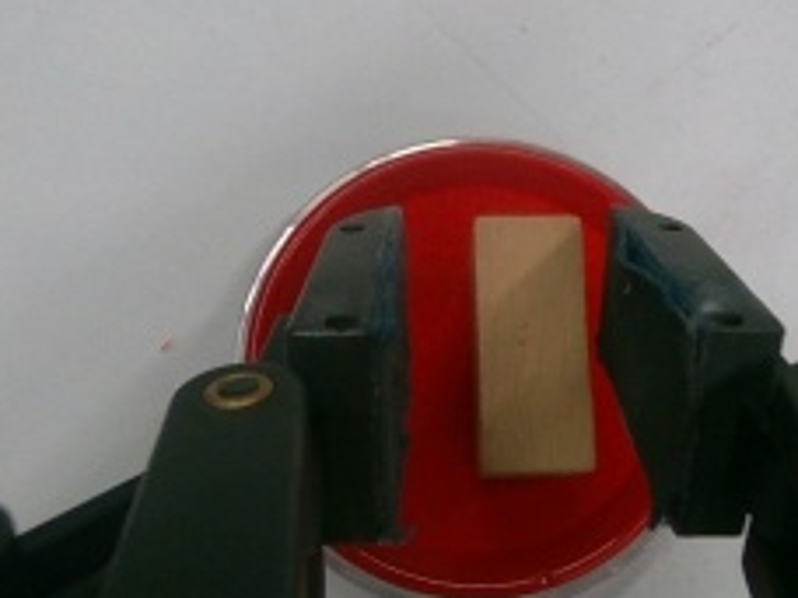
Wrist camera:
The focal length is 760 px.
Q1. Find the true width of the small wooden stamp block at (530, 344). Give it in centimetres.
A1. About 1.4 centimetres.

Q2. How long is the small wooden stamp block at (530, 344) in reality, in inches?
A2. About 1.3 inches.

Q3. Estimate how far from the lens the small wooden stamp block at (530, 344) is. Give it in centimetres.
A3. About 10.0 centimetres.

